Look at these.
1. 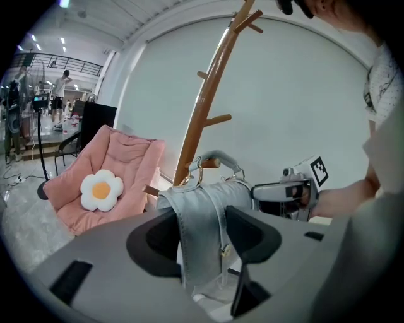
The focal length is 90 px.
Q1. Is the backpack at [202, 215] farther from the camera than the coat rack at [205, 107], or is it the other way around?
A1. the coat rack

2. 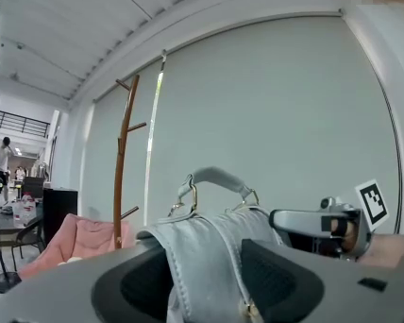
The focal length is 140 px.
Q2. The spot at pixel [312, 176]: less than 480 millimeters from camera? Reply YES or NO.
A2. NO

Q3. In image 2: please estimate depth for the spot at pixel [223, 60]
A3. 1039 millimeters

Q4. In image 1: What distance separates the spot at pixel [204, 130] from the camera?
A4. 694 millimeters

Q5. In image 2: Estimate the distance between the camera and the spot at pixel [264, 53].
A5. 881 millimeters

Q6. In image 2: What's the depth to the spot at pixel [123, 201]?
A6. 1275 millimeters

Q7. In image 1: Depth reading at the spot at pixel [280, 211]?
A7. 170 millimeters

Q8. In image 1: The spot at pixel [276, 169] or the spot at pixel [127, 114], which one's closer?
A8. the spot at pixel [276, 169]

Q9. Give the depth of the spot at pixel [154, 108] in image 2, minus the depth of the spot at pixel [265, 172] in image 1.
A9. 744 millimeters

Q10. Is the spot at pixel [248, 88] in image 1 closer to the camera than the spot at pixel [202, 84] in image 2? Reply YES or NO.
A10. YES

